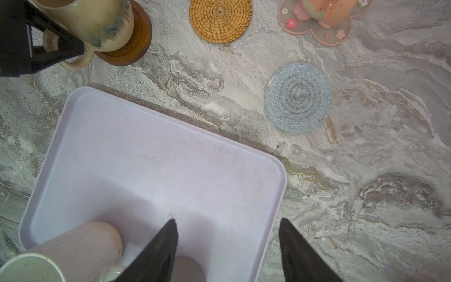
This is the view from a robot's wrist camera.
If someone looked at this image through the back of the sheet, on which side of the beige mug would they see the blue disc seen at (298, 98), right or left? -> Left
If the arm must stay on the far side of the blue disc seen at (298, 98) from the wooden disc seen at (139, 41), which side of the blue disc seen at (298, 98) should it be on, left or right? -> Right
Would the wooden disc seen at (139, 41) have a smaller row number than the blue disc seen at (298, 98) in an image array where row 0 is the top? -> Yes
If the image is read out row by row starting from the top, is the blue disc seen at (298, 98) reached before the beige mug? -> No
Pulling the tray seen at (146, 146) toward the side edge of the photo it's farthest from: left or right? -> Right
